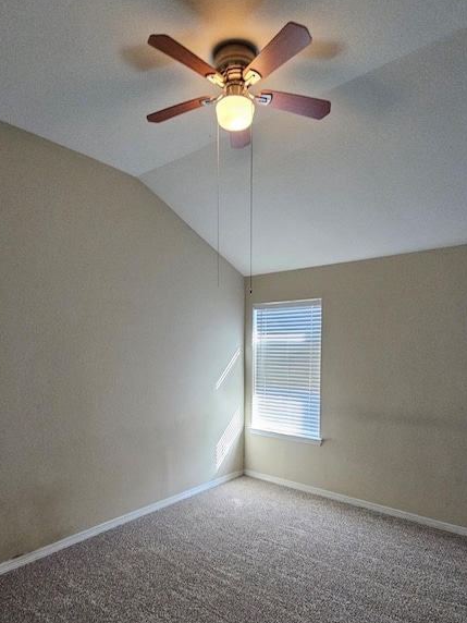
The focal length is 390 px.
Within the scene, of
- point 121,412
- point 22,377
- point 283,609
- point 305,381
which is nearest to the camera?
point 283,609

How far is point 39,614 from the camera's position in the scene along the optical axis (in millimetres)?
1925

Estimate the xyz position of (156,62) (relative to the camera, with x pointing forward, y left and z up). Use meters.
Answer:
(2.23, 0.41, 1.25)

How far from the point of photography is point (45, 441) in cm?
267

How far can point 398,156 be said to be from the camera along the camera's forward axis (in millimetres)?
2715

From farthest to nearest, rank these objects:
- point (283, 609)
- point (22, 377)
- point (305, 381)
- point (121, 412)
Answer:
1. point (305, 381)
2. point (121, 412)
3. point (22, 377)
4. point (283, 609)

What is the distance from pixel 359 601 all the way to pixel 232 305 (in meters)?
3.05

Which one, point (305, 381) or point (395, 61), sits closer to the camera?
point (395, 61)

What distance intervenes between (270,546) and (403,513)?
136 cm

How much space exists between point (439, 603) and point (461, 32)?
2985 mm

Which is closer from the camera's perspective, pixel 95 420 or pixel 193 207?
pixel 95 420

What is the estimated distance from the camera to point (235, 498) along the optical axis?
366cm

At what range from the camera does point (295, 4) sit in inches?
74.6

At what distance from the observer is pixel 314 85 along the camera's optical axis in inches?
94.4

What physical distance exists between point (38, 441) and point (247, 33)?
2.72 m

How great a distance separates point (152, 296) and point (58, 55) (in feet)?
5.97

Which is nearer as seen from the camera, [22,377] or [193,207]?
[22,377]

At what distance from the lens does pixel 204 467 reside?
3.88 meters

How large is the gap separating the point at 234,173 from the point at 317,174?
64 centimetres

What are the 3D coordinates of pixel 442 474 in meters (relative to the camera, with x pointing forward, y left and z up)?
(3.11, -1.76, -1.39)

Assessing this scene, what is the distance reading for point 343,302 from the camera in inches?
153

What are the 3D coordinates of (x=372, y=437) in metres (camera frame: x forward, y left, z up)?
(3.52, -1.31, -1.21)

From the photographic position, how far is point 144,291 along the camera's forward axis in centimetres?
349
